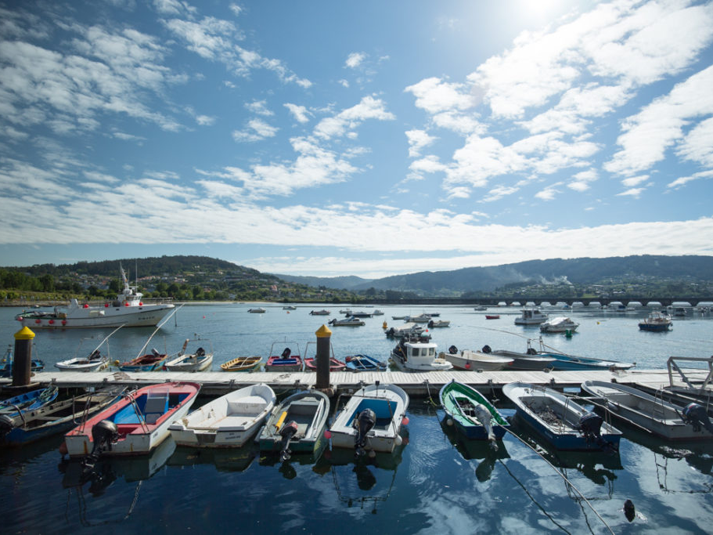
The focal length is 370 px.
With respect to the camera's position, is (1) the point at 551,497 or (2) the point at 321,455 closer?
(1) the point at 551,497

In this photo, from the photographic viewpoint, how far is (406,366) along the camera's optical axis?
87.8 feet

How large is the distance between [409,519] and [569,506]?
16.4 feet

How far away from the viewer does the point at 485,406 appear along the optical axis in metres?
16.5

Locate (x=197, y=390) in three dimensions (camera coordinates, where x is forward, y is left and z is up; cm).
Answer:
(1849, 790, -618)

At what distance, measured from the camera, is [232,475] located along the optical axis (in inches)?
508

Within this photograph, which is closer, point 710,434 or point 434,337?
point 710,434

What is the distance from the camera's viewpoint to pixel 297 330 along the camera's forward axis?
72.3 metres

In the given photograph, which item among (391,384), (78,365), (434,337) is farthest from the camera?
(434,337)

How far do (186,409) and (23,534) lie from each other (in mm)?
7395

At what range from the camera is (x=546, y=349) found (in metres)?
46.0

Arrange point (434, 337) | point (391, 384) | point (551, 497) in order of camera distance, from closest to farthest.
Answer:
1. point (551, 497)
2. point (391, 384)
3. point (434, 337)

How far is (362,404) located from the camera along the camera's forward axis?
54.9 ft

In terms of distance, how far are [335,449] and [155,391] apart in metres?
9.16

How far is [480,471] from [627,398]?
400 inches

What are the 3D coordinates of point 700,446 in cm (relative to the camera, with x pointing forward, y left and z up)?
(1465, -1412, -737)

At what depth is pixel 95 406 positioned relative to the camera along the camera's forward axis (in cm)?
1823

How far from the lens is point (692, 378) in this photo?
20941mm

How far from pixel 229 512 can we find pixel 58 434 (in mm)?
10873

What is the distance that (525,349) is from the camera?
47.3 metres

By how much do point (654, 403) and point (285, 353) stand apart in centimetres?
2415

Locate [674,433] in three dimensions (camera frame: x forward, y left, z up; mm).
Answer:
(14624, -13008, -6829)

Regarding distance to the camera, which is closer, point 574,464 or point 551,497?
point 551,497
